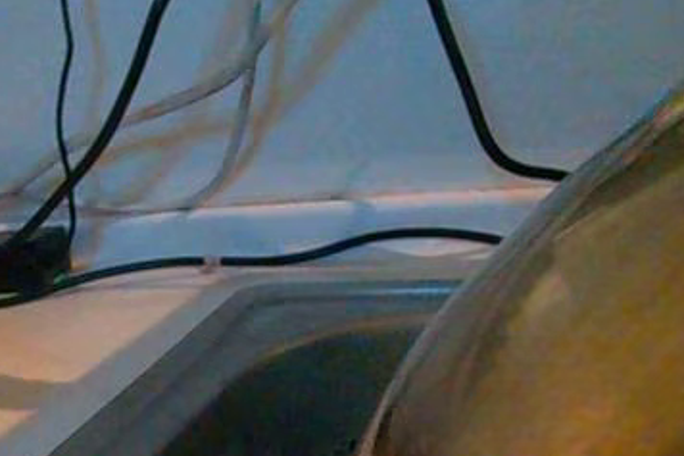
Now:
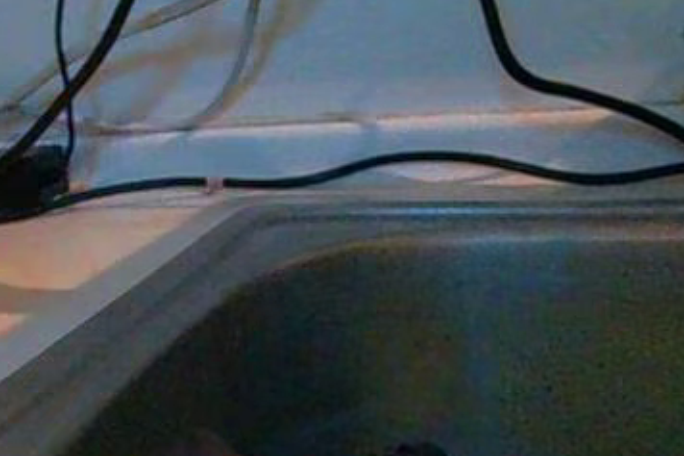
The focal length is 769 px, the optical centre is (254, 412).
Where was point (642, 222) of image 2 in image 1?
hidden
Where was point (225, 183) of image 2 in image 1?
[223, 262]
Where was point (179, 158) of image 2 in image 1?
[178, 237]
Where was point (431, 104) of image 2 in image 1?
[420, 184]
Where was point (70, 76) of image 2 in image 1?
[71, 165]
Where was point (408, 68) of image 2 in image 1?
[396, 150]
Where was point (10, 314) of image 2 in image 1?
[15, 410]
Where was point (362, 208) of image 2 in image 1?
[356, 289]
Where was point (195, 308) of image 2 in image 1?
[194, 400]
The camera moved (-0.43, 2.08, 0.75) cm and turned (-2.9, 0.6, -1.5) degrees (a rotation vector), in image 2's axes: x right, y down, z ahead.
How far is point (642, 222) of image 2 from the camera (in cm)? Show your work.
In image 1: hidden, so can't triangulate
Estimated depth: about 35.5 cm
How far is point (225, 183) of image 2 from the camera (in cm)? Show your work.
In image 1: (223, 262)
Lens distortion: small
Corrected for the turn = (223, 262) rotated by (2.9, -0.6, 1.5) degrees = (219, 220)
Shift in y = 220 - 183 = 37 px
Pixels from centre = 220 - 412 = -192 px
Depth = (focal length * move down - pixels from centre * move ahead) / shift = (769 * 2.08 - (-192) * 0.75) / 37 = (1599.52 - (-144)) / 37 = 1743.52 / 37 = 47.1 cm
